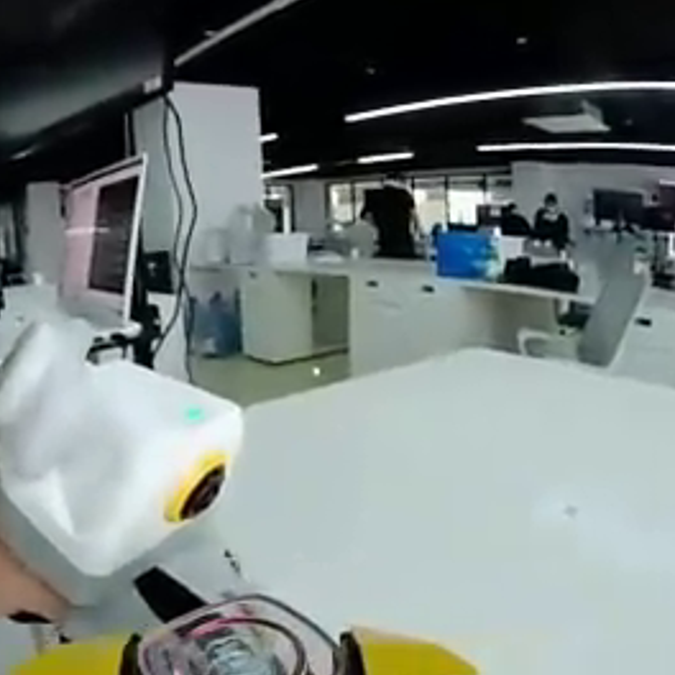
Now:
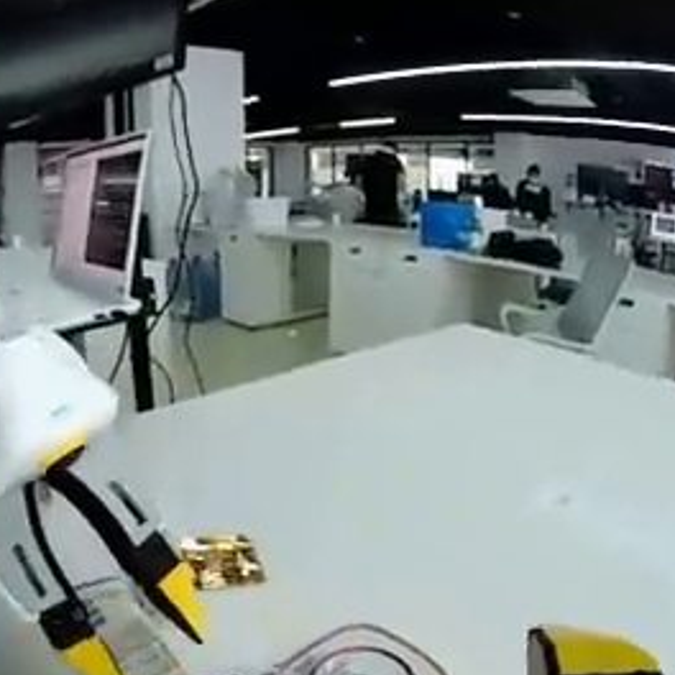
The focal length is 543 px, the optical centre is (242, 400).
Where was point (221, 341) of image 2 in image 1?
[237, 373]
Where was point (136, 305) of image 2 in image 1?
[136, 328]
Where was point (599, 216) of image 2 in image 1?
[617, 240]
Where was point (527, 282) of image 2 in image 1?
[546, 308]
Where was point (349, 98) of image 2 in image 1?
[365, 133]
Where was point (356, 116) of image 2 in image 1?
[374, 151]
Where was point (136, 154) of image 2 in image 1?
[134, 180]
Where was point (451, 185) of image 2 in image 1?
[471, 218]
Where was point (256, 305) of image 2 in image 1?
[278, 342]
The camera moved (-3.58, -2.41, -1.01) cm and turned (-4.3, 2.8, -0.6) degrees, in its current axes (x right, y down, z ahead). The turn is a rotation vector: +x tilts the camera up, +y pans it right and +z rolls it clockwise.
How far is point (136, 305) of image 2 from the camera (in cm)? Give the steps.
In image 1: (136, 328)
Lens distortion: small
Without the rotation = (136, 328) rotated by (4.3, -2.8, 0.6) degrees = (108, 284)
Parallax in x = 108 - 136 = -28 px
Pixels from centre = 108 - 242 = -134 px
Depth = (focal length * move right - pixels from centre * move ahead) / parallax = (543 * (-3.58) - (-134) * (-1.01)) / (-28) = (-1943.94 - 135.34) / (-28) = -2079.28 / (-28) = 74.3 cm
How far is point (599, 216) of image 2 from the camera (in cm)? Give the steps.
In image 1: (617, 240)
Lens distortion: too large to triangulate
Depth by eye ≈ 389.8 cm
